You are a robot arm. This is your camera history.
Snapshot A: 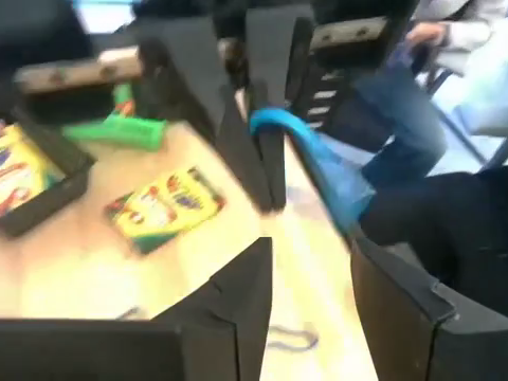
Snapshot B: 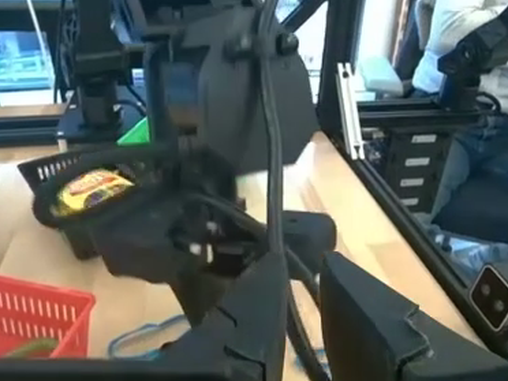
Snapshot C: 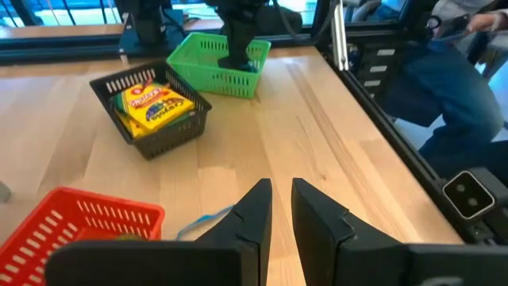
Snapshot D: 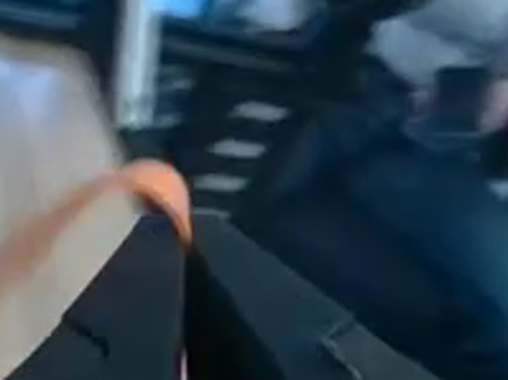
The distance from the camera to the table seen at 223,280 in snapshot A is seven centimetres.
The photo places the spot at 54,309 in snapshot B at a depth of thirty-four centimetres.
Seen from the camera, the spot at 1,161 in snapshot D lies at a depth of fifty-two centimetres.
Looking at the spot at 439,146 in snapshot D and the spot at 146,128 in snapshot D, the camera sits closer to the spot at 146,128 in snapshot D.
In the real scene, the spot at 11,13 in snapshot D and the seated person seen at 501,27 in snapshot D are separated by seventy-one centimetres, point to point.
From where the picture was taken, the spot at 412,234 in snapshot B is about forty-nine centimetres away.
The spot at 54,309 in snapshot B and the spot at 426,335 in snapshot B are thirty-three centimetres apart.
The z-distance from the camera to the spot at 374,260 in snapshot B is forty-six centimetres.
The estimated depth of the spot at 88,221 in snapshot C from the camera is twenty-six centimetres.
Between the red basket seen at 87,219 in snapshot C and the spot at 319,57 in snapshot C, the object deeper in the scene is the spot at 319,57 in snapshot C.
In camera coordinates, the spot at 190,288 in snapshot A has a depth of thirty-five centimetres.
